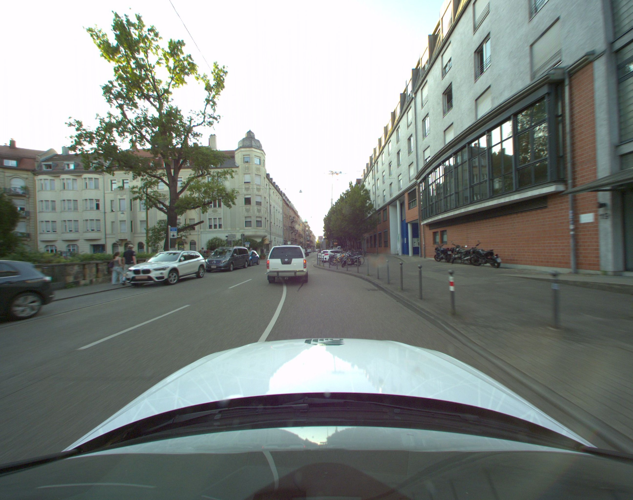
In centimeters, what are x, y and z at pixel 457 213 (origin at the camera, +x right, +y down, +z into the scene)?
(831, -211, 1442)

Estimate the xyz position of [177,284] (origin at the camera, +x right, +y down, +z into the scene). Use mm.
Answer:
(-6656, 1655, 10984)

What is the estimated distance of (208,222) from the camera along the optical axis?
40.5 meters

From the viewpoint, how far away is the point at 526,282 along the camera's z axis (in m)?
7.57

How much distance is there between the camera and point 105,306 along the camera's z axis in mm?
6815

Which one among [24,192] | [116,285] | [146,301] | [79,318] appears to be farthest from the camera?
[24,192]

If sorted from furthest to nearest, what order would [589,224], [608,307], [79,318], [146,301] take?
[589,224] > [146,301] > [79,318] > [608,307]

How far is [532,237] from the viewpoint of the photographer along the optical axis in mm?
10318

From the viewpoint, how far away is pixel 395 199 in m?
29.4

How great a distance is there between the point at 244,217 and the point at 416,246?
2720 centimetres

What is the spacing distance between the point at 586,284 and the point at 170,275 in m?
14.8

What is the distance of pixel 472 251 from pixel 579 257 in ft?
15.3

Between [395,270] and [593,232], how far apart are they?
7.64 m

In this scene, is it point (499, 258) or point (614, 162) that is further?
point (499, 258)

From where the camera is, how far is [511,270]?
1015 centimetres

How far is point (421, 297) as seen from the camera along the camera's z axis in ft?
21.5

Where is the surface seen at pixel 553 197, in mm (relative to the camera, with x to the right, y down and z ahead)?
(9144, -1966, 9310)

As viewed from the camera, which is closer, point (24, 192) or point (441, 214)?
point (441, 214)

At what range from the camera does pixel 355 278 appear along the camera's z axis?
12.5 m

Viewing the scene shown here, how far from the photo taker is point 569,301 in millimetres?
5197

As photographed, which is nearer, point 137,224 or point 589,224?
point 589,224

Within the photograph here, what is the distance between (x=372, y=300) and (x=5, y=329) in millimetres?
8411

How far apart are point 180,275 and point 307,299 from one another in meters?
7.65
